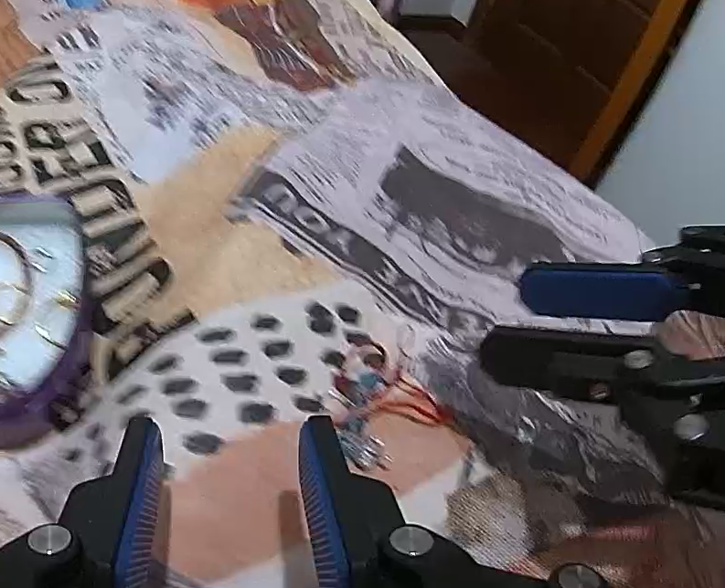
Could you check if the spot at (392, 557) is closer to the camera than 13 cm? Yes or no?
Yes

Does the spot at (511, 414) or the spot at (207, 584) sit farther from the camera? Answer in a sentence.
The spot at (511, 414) lies farther out.

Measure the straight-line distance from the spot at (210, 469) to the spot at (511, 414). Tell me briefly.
Best guess: 11.0 cm.

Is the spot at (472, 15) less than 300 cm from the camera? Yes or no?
Yes

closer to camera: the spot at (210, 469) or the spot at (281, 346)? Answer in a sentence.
The spot at (210, 469) is nearer.

